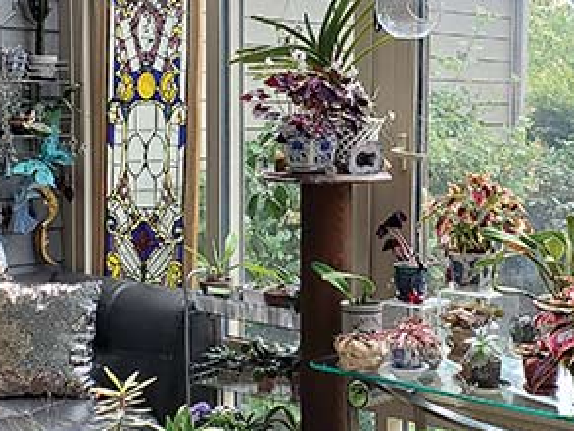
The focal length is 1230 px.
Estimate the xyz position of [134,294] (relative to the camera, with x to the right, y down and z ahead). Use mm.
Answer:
(-573, 298, 4640)

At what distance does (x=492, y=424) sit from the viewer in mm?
3690

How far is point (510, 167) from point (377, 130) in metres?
0.64

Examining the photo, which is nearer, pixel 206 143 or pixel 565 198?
pixel 565 198

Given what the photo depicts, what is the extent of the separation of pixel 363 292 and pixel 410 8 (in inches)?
31.7

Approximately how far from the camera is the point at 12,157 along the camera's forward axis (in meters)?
4.95

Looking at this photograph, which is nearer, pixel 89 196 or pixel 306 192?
pixel 306 192

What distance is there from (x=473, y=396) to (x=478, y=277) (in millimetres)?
555

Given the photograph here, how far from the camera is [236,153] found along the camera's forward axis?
4640 mm

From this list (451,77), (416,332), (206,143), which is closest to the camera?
(416,332)

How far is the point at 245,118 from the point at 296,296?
2.65 feet

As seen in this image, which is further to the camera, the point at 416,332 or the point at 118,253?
the point at 118,253

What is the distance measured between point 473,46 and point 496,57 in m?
0.09

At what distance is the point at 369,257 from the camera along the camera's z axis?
4.15 metres

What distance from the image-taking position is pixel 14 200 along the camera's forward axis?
16.4ft

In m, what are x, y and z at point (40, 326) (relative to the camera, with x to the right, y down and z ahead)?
(-0.88, 0.40, 4.43)

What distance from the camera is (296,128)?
328 cm

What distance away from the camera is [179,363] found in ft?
14.7

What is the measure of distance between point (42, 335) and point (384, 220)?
4.31 feet

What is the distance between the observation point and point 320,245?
335cm

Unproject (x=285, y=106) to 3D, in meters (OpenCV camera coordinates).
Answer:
(-0.01, -0.38, 4.25)

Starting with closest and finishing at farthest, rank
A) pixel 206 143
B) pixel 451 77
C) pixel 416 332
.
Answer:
pixel 416 332 → pixel 451 77 → pixel 206 143

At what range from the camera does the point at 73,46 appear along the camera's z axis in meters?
5.08
